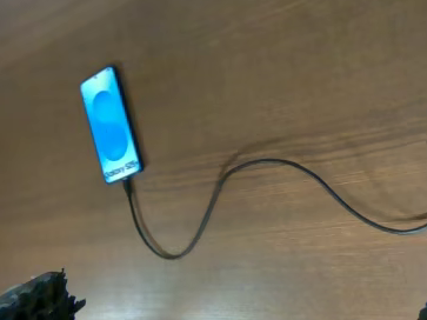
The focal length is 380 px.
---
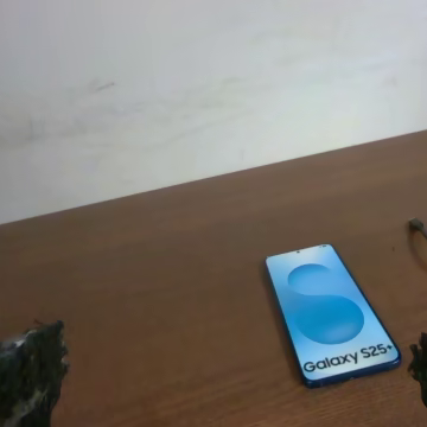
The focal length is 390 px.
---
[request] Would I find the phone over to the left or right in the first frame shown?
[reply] Left.
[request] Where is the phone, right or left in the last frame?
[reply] Right.
